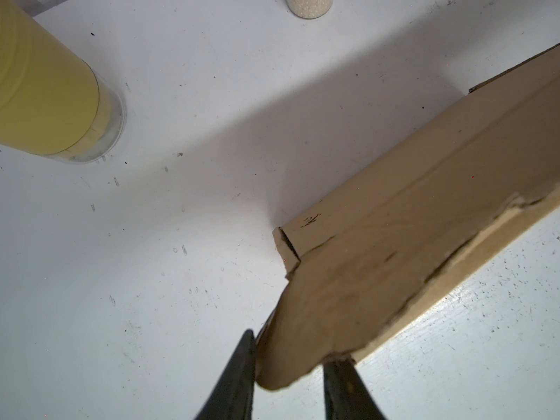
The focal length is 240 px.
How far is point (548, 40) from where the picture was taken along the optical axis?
283mm

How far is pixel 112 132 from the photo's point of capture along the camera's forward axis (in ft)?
0.95

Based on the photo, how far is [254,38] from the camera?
0.30 meters

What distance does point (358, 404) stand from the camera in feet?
0.20

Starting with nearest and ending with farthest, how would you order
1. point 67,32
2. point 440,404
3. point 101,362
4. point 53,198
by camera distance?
point 440,404 < point 101,362 < point 53,198 < point 67,32

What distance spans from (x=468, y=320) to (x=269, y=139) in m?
0.30

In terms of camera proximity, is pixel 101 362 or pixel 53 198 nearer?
pixel 101 362

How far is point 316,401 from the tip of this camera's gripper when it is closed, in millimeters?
225

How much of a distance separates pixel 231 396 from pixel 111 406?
0.32 meters

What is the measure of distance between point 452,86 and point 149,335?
45.8cm

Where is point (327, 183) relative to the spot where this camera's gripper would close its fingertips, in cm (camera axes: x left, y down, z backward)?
(-5.5, -7.9, -18.8)

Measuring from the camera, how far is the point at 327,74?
0.29 meters

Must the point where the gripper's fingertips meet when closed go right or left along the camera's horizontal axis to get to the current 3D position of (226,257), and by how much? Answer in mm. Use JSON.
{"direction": "left", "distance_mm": 65}

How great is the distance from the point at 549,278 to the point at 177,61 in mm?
508

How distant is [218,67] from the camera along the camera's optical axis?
0.30 metres

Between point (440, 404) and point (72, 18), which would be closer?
point (440, 404)

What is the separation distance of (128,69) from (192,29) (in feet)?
0.32

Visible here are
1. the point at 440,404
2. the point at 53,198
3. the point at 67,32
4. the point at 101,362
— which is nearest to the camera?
the point at 440,404

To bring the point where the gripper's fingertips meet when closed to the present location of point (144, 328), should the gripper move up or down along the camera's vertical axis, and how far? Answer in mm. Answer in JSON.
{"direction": "down", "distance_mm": 78}

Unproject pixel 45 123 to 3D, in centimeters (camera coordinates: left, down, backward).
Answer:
(21.4, -7.4, -22.1)

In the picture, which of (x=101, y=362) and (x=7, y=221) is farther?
(x=7, y=221)

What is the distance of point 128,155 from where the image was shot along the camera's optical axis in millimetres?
300

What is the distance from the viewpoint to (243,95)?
0.30m

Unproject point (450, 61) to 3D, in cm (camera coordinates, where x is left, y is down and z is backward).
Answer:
(-21.6, -17.6, -28.7)

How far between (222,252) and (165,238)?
0.07 m

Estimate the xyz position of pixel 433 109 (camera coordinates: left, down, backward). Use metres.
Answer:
(-0.189, -0.117, -0.283)

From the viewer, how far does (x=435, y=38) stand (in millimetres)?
291
